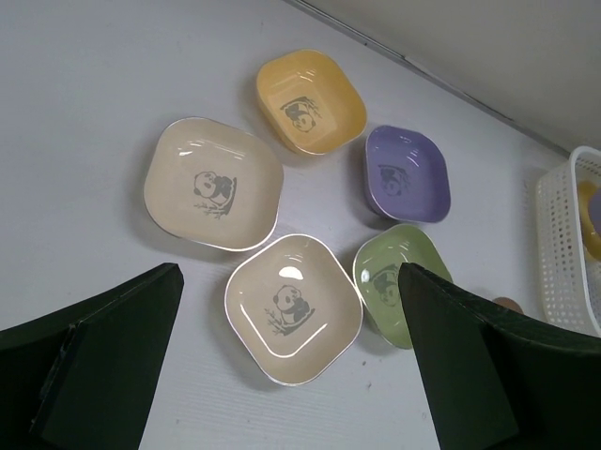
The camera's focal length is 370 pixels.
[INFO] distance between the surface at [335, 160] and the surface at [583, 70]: 47.1 cm
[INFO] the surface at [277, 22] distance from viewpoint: 53.5 cm
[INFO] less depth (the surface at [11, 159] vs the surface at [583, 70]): the surface at [11, 159]
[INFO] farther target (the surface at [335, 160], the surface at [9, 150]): the surface at [335, 160]
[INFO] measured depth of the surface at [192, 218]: 40.5 cm
